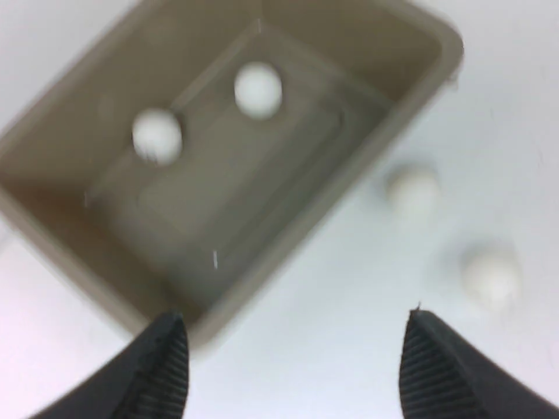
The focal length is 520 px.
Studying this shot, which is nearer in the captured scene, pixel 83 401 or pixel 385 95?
pixel 83 401

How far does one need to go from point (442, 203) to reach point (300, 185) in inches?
4.51

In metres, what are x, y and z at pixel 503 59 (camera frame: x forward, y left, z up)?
(0.450, -0.191, 0.128)

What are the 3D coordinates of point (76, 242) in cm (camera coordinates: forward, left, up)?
(37.5, 14.4, -2.3)

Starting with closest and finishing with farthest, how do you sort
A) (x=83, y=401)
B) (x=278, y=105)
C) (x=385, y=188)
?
(x=83, y=401)
(x=385, y=188)
(x=278, y=105)

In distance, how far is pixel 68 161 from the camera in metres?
0.42

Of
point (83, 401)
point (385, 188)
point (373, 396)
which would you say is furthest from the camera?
point (385, 188)

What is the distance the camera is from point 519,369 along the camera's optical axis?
1.220 feet

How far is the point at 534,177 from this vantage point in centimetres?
41.3

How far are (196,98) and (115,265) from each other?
175 millimetres

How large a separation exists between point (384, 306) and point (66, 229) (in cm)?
24.2

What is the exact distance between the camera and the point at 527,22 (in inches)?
18.06

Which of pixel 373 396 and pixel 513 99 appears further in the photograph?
pixel 513 99

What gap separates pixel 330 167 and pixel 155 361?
1.173 ft

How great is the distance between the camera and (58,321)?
0.43 metres

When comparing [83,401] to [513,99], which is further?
[513,99]

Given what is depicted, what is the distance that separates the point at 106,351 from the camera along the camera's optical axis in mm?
418

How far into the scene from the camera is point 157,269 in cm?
42.9

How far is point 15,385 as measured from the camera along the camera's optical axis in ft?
1.38

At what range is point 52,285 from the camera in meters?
0.44

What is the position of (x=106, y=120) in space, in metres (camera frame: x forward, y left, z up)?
(0.427, 0.140, 0.072)

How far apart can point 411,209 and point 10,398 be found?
348 mm

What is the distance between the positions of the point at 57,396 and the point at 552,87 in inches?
18.51
